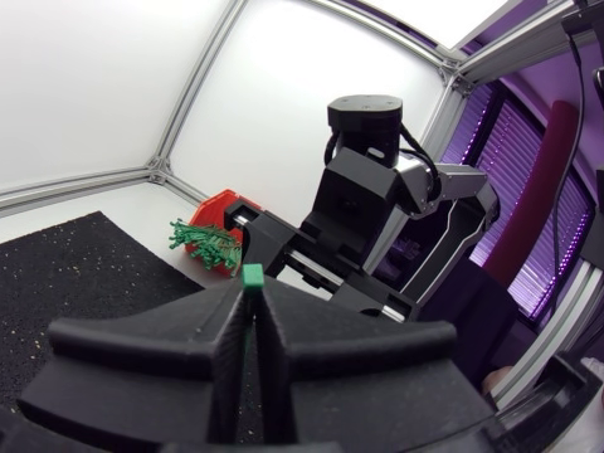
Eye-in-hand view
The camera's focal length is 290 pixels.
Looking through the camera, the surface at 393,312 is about nineteen centimetres away.
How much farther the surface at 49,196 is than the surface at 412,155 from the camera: sixteen centimetres.
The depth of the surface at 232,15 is sixty-nine centimetres.
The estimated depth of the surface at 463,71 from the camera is sixty-two centimetres.
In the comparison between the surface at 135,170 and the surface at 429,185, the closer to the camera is the surface at 429,185.
